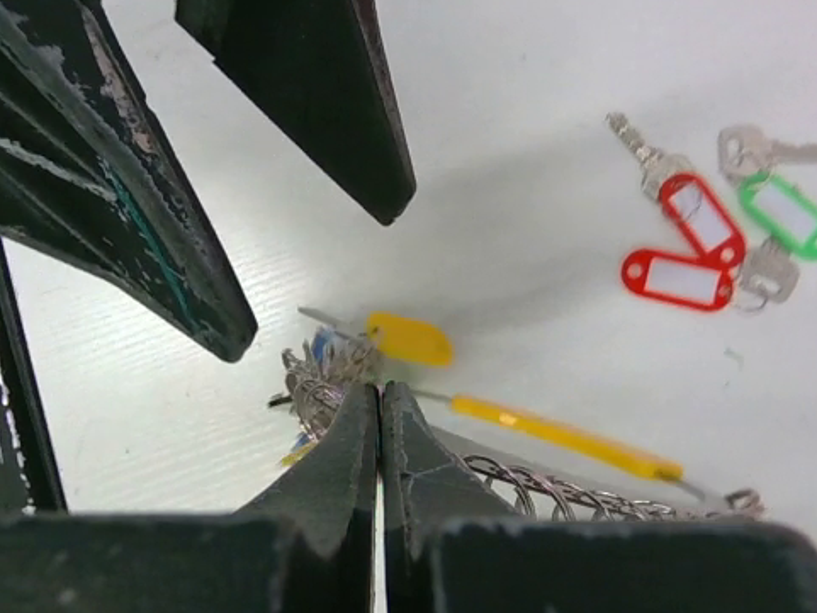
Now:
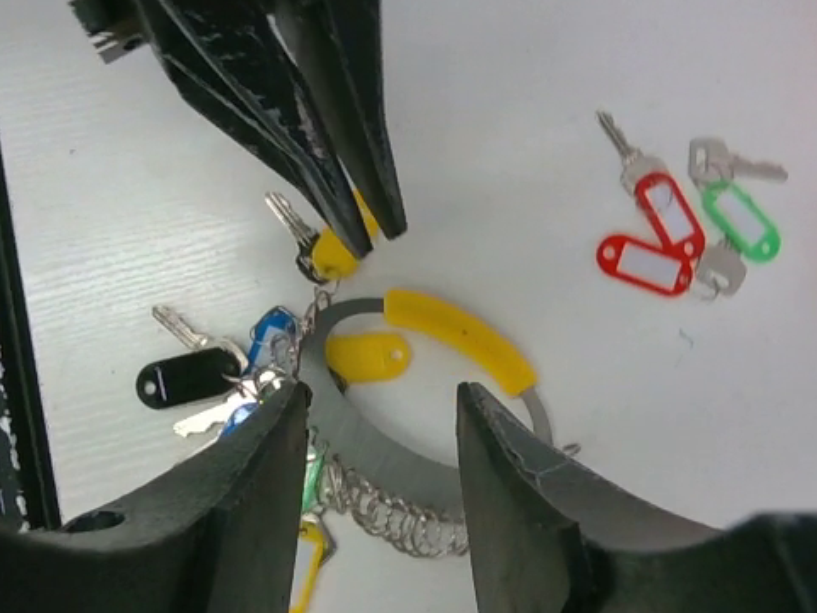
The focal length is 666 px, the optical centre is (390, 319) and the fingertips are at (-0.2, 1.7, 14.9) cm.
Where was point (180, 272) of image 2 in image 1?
[184, 342]
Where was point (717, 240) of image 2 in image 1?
[761, 241]
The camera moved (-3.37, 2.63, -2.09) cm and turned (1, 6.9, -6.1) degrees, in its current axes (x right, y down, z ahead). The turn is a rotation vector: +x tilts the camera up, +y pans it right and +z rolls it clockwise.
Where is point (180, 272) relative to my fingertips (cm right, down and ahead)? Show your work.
In image 1: (184, 342)
Lens distortion: small
Without the rotation = (184, 342) rotated by (-1, -6.9, 6.1) degrees = (90, 328)
Shift in x = 90 - 180 = -90 px
Pixels from centre = 90 - 390 = -300 px
Depth = (focal length * move right - pixels from centre * move ahead) / shift = (666 * (-3.37) - (-300) * (-2.09)) / (-90) = (-2244.42 - 627) / (-90) = -2871.42 / (-90) = 31.9 cm
Right of the camera = (x - centre x) * depth / focal length = (180 - 390) * 31.9 / 666 = -10.1 cm
Down from the camera = (y - centre y) * depth / focal length = (272 - 319) * 31.9 / 666 = -2.3 cm
From the fingertips = (right, down, depth) - fingertips = (-10.1, -2.3, 31.9) - (-0.2, 1.7, 14.9) = (-9.9, -4.0, 17.0) cm
Between the fingers? no
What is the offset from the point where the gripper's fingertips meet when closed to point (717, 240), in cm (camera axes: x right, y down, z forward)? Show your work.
In image 1: (761, 241)
Lens distortion: small
Without the rotation = (761, 241) rotated by (-1, -6.9, 6.1) degrees = (667, 290)
Shift in x = 667 - 717 = -50 px
Pixels from centre = 667 - 390 = 277 px
Depth = (focal length * move right - pixels from centre * move ahead) / shift = (666 * (-3.37) - 277 * (-2.09)) / (-50) = (-2244.42 - (-578.93)) / (-50) = -1665.49 / (-50) = 33.3 cm
Right of the camera ≈ 16.5 cm
Down from the camera ≈ -4.0 cm
From the fingertips = (right, down, depth) - fingertips = (16.5, -4.0, 33.3) - (-0.2, 1.7, 14.9) = (16.7, -5.7, 18.4) cm
Between the fingers? no
